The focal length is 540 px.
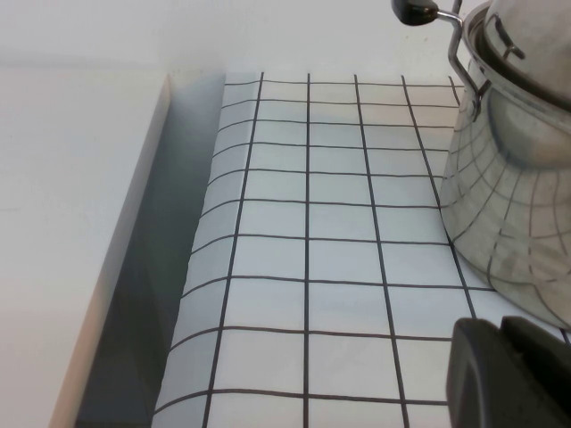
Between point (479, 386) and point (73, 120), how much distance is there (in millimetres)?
493

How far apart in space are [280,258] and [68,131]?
0.836 feet

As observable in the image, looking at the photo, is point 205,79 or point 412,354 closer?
point 412,354

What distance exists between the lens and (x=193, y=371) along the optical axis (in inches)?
11.85

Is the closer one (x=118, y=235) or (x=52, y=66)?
(x=118, y=235)

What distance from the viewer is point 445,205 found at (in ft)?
1.263

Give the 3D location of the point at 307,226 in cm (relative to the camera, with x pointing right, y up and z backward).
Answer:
(1.8, -0.4, -39.2)

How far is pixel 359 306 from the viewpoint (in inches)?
13.14

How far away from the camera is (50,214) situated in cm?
40.4

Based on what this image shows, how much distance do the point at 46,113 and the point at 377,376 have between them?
1.311ft

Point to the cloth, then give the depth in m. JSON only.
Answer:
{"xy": [268, 259], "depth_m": 0.365}

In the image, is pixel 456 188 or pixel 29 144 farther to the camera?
pixel 29 144

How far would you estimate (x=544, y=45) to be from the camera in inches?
11.24

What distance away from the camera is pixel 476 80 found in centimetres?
31.5

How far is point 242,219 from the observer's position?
39.8 cm

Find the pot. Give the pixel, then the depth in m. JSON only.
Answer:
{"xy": [508, 204], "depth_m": 0.318}

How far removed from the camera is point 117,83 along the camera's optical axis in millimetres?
566

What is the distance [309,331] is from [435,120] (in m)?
0.283

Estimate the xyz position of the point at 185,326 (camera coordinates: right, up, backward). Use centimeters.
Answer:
(-5.9, -6.5, -33.0)
